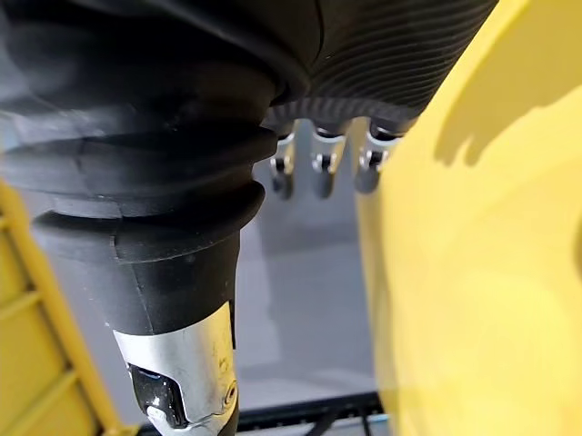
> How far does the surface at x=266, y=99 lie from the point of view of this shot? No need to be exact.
6 centimetres
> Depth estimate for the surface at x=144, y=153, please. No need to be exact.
5 centimetres
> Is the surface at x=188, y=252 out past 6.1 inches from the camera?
no
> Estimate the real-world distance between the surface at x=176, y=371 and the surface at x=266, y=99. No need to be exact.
9 centimetres
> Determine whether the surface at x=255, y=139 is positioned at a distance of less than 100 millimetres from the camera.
yes
